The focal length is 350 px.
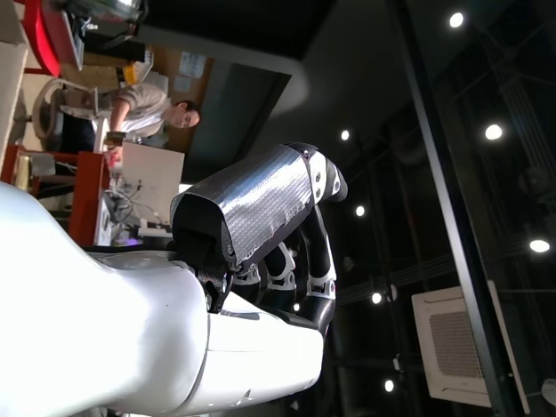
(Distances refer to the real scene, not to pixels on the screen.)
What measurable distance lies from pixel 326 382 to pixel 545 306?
10.900ft

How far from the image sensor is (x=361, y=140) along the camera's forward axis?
4.84 metres

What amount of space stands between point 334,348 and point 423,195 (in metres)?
2.63

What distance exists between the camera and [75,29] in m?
1.68

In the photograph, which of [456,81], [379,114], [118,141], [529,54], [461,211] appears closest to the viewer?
[461,211]

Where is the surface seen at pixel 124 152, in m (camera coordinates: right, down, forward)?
(-0.837, -0.305, 1.920)

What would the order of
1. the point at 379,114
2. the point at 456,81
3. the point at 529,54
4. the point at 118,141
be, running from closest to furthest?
the point at 118,141 < the point at 529,54 < the point at 456,81 < the point at 379,114

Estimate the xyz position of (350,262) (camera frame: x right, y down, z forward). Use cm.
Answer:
(97.6, 73.6, 477.2)

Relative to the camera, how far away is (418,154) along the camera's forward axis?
3884 mm

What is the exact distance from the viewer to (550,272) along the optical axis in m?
2.58

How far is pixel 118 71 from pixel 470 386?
4146mm

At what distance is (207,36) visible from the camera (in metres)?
3.24

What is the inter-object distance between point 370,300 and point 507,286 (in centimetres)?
180.5

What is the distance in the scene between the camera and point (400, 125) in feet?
13.71

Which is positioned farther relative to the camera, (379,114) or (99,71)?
(379,114)

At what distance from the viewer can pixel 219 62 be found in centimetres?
395.5

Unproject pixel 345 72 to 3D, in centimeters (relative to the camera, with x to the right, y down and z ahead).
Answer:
(70.6, -142.2, 367.5)

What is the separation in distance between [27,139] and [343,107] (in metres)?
3.17

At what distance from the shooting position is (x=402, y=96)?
13.164 feet

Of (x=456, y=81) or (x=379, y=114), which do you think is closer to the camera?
(x=456, y=81)

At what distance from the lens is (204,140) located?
5.32 meters

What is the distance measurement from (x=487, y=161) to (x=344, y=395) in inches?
137.52

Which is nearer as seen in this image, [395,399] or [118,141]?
[118,141]
